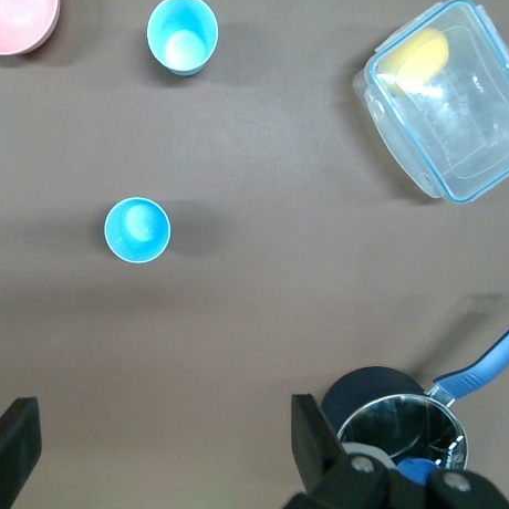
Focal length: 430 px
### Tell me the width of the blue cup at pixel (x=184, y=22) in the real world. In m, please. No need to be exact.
0.08m

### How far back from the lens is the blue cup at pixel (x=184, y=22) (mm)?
518mm

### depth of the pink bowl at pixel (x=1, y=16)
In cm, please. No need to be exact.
53cm

